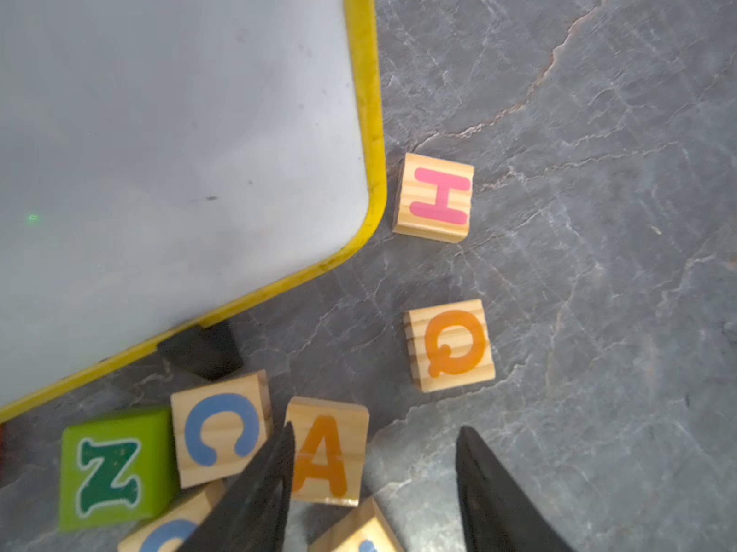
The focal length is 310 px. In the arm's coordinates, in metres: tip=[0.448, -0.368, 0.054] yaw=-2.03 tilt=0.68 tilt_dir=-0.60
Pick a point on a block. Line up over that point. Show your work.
Block: pixel (328, 458)
Where the gripper would land: (360, 431)
Offset right in the image ≈ -0.012 m
Offset up in the image ≈ -0.008 m
Image right, in the arm's axes = (cos(yaw), sin(yaw)) = (cos(-2.03), sin(-2.03)) = (-0.443, -0.896)
Image up, in the arm's axes = (-sin(yaw), cos(yaw)) = (0.896, -0.443)
Move = offset right × image right + offset up × image up = -0.012 × (-0.443, -0.896) + (-0.008) × (0.896, -0.443) = (-0.002, 0.014) m
Goal = tip + move = (0.448, -0.368) + (-0.002, 0.014) = (0.446, -0.354) m
Distance to move = √((-0.002)² + 0.014²) = 0.014 m
Lined up to begin with (within 0.02 m)? 0.014 < 0.02, so yes
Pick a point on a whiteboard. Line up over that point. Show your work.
Whiteboard: pixel (136, 168)
Where the gripper would land: (360, 431)
Offset right in the image ≈ -0.052 m
Offset up in the image ≈ 0.063 m
Image right, in the arm's axes = (cos(yaw), sin(yaw)) = (cos(-2.03), sin(-2.03)) = (-0.443, -0.896)
Image up, in the arm's axes = (-sin(yaw), cos(yaw)) = (0.896, -0.443)
Move = offset right × image right + offset up × image up = -0.052 × (-0.443, -0.896) + 0.063 × (0.896, -0.443) = (0.079, 0.019) m
Goal = tip + move = (0.448, -0.368) + (0.079, 0.019) = (0.527, -0.349) m
Distance to move = √(0.079² + 0.019²) = 0.081 m
Lined up to begin with (within 0.02 m)? 0.081 ≥ 0.02, so no
